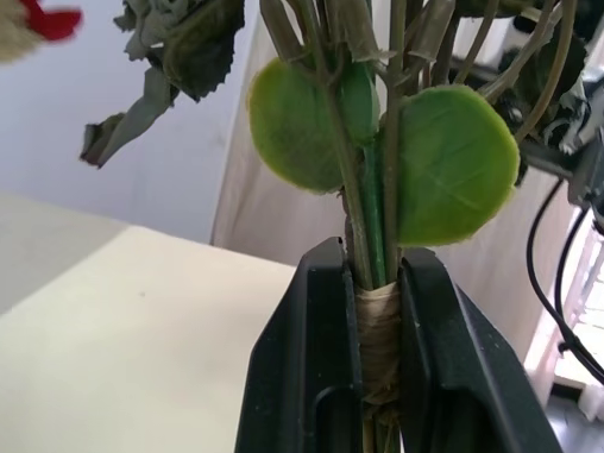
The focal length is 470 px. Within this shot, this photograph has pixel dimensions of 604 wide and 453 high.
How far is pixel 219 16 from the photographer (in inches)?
3.81

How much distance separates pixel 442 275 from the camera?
0.258 feet

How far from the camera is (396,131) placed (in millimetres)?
76

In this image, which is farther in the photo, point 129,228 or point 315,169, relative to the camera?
point 129,228

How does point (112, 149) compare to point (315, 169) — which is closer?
point (315, 169)

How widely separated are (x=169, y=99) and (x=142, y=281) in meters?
0.468

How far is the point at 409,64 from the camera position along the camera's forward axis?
76 mm

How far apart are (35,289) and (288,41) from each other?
0.489 metres

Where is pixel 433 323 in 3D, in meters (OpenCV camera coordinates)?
(0.019, 0.014, 0.069)

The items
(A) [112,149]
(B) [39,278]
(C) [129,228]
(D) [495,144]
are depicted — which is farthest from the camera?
(C) [129,228]

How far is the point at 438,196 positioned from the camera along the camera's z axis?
76 millimetres

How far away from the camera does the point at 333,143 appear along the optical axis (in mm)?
80

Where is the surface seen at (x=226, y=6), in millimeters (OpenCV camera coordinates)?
(-15, -45, 95)

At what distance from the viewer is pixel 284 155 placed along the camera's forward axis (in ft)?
0.280

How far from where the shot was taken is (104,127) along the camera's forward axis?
0.406 ft

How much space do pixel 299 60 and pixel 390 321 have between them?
47 mm

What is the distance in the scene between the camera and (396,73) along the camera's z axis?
0.074 meters

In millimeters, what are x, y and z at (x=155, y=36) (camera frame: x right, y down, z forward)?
(-32, -42, 103)

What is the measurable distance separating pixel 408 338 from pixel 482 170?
0.029 meters

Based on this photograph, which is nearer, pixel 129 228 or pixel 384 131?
pixel 384 131

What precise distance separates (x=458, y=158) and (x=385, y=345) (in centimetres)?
3.3

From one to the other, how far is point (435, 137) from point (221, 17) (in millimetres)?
53

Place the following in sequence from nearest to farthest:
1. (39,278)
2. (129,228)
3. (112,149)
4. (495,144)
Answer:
(495,144) → (112,149) → (39,278) → (129,228)
